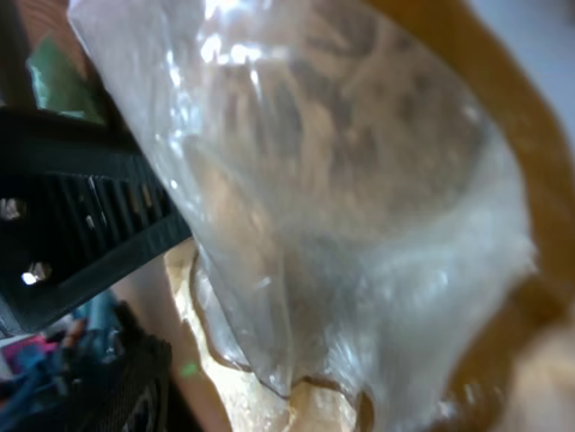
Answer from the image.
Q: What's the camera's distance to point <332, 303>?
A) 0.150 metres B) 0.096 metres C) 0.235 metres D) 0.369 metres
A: B
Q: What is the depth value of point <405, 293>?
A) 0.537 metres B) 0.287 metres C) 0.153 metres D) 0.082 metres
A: D
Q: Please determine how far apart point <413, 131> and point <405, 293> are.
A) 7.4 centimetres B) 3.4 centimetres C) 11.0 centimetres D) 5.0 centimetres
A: B
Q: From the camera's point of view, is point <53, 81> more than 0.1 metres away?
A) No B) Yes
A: B
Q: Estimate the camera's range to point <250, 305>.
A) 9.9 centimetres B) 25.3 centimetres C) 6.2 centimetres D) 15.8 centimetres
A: A
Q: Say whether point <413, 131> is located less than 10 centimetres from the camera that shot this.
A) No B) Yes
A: B
